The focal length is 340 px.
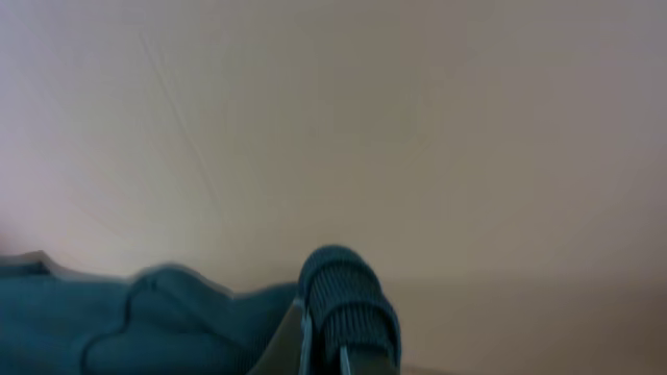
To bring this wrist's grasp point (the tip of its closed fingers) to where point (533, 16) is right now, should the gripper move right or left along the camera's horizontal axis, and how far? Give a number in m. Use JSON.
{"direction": "right", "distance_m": 0.145}

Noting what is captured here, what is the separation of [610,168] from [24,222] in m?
0.968

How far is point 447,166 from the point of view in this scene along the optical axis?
0.331m

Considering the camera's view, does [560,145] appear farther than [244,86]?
No

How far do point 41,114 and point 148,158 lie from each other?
0.171 m

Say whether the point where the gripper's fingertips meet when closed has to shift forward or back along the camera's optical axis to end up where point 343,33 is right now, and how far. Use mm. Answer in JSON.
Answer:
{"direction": "forward", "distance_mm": 190}

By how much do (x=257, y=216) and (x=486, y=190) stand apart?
0.284m

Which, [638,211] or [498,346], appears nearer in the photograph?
[638,211]

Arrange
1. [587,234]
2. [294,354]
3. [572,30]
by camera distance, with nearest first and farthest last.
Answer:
[294,354] < [572,30] < [587,234]

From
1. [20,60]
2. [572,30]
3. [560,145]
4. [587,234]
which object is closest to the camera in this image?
[572,30]

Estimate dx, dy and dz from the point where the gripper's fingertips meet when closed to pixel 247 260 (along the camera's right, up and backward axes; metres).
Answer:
(-0.129, -0.082, -0.435)

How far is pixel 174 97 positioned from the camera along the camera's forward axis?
38.0cm

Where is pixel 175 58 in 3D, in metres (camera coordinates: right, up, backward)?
(-0.161, 0.133, -0.349)

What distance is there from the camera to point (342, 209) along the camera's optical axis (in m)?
0.407

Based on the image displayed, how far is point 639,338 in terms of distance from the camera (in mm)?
394

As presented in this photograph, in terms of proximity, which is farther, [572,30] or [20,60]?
[20,60]

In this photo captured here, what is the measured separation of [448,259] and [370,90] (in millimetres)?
228

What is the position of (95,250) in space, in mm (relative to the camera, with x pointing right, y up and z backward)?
(-470, -128, -670)

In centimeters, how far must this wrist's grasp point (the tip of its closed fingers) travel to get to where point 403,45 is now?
24.3

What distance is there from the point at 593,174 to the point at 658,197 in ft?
0.186

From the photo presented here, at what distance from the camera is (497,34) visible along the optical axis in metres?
0.252

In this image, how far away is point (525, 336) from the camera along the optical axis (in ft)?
1.477

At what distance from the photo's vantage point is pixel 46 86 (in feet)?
1.422

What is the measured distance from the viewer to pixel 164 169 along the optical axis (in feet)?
1.506

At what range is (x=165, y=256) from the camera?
1.967 ft

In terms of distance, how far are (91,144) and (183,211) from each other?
15.8 centimetres

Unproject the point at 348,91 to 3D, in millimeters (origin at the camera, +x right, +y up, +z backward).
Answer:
(17, 89, -314)
